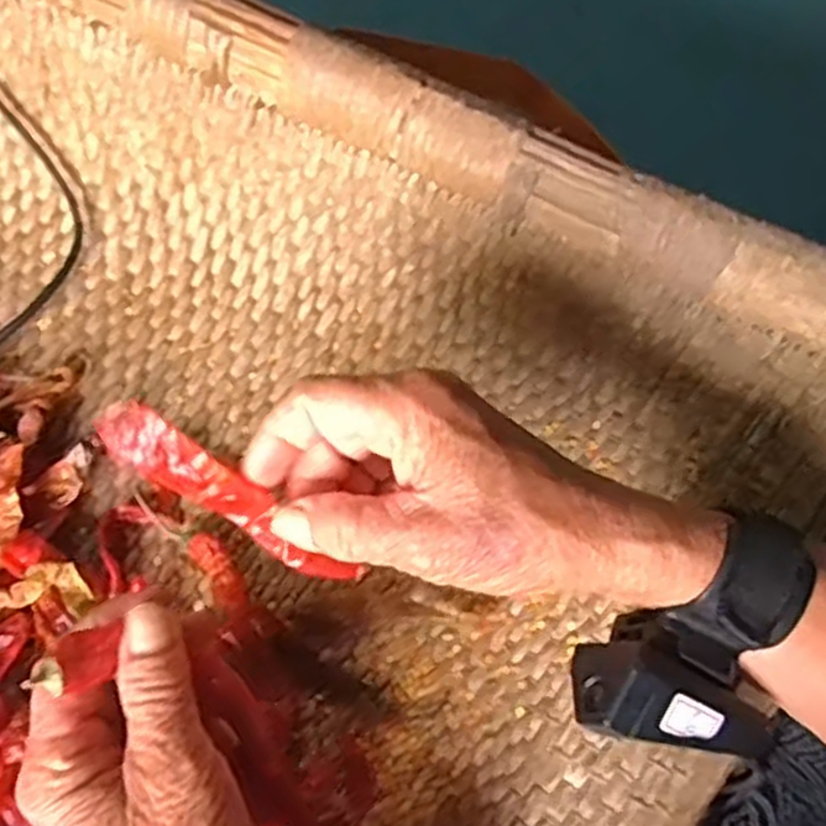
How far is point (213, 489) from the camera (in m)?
0.293
